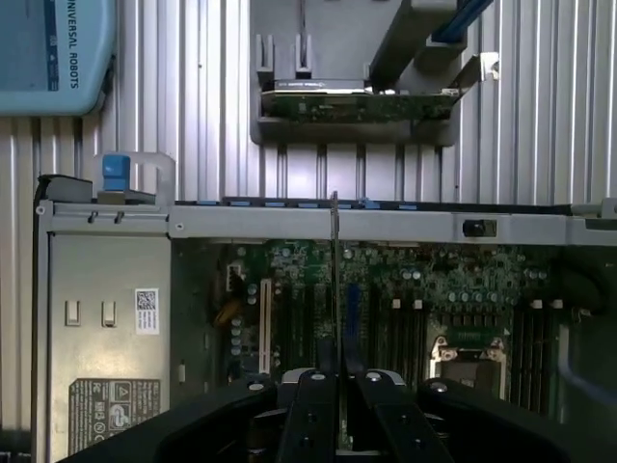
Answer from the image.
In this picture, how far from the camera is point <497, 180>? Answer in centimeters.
38.8 centimeters

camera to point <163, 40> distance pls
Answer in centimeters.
37.0 centimeters

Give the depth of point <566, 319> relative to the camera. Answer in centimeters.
36.2 centimeters

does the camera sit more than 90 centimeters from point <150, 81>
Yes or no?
no

